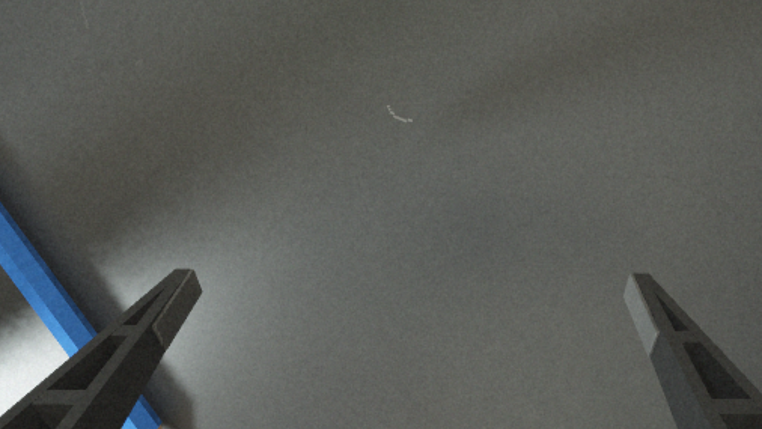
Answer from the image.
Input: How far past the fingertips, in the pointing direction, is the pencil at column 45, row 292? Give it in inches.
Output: 1 inch
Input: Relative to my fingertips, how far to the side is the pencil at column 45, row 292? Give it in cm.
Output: left: 13 centimetres
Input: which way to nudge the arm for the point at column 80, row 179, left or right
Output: left
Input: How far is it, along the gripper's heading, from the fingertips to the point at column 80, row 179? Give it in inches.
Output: 2 inches
